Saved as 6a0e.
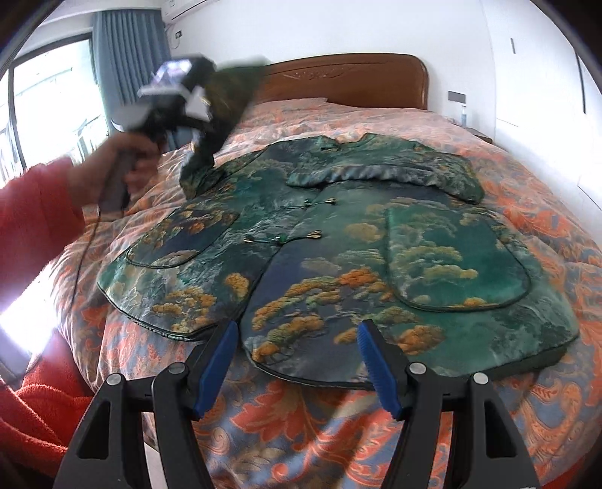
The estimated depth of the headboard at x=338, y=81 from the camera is 1.44 m.
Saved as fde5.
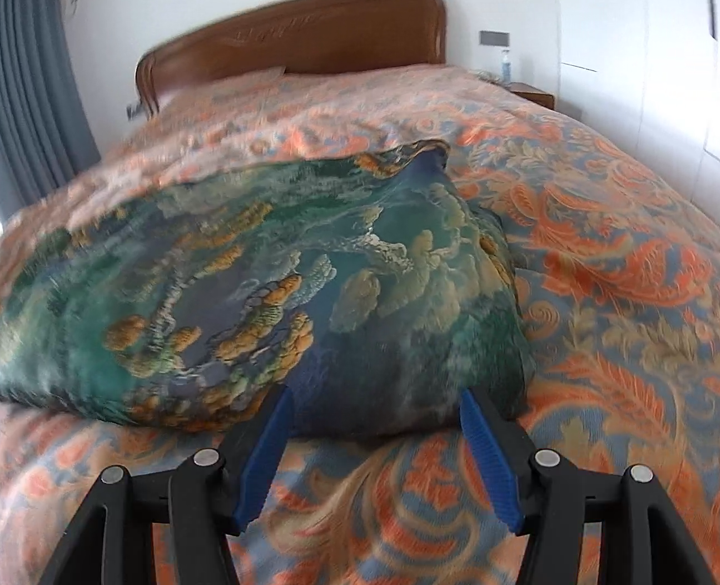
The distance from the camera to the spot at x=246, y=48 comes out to 1.40 m.
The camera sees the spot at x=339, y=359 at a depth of 0.15 m.
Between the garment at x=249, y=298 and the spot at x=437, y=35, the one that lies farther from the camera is the spot at x=437, y=35.
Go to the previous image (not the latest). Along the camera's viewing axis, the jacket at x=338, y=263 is 0.19 m out.
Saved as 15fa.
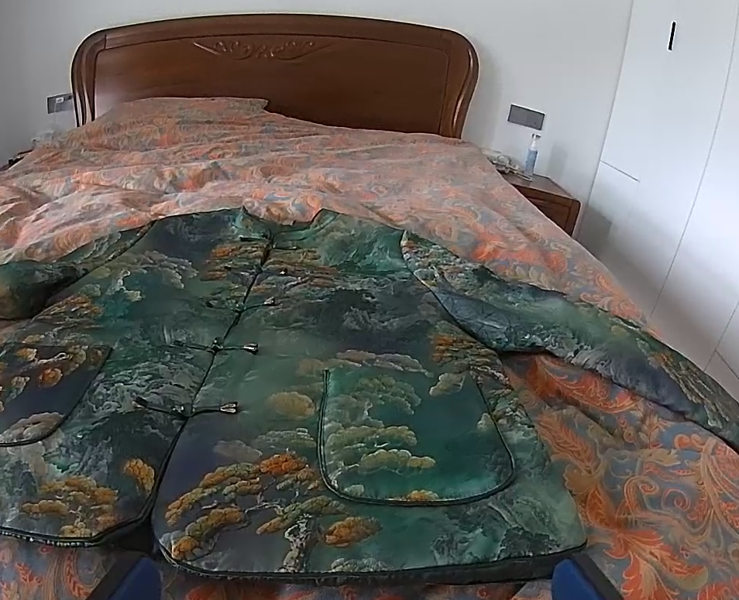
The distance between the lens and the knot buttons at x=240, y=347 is 0.43 m.
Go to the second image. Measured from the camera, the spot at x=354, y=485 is 0.13 m away.
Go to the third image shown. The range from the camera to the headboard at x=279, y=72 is 1.88 m.
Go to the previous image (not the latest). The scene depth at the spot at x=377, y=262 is 0.17 m.
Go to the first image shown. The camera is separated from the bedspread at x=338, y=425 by 0.13 m.
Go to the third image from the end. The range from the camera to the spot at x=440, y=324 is 0.13 m.
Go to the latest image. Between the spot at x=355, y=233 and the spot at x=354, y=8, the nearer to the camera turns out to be the spot at x=355, y=233.
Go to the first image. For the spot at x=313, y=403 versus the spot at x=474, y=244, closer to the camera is the spot at x=313, y=403.
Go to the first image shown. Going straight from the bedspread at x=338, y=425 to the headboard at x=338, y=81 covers 2.06 m.
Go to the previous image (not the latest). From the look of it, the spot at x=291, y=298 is 0.16 m from the camera.
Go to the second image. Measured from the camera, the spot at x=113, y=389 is 0.15 m away.
